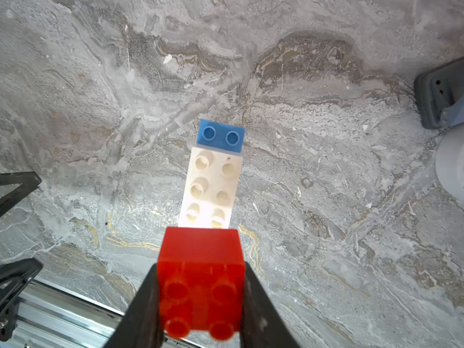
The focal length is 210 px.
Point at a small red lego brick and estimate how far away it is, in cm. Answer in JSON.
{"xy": [200, 264], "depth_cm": 7.8}
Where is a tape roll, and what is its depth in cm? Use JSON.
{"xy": [455, 176], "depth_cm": 22.4}
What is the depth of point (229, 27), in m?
0.251
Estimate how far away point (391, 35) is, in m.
0.234
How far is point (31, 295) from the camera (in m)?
0.322
